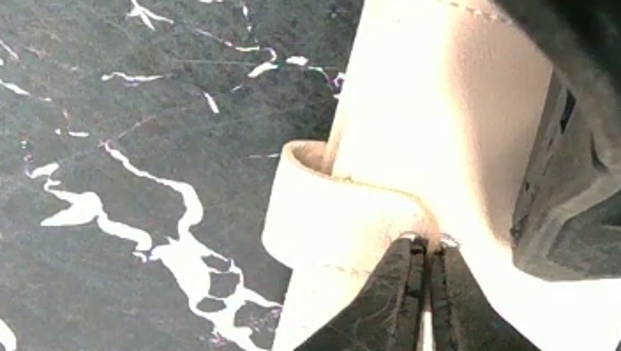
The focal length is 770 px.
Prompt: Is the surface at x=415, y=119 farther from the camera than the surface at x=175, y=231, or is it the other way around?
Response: surface at x=175, y=231

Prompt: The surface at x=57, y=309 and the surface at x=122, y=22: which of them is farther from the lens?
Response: surface at x=57, y=309

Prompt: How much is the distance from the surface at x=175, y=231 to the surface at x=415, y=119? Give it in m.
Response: 0.063

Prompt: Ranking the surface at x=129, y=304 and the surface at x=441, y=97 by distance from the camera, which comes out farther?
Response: surface at x=129, y=304

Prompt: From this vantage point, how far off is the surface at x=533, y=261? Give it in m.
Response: 0.138

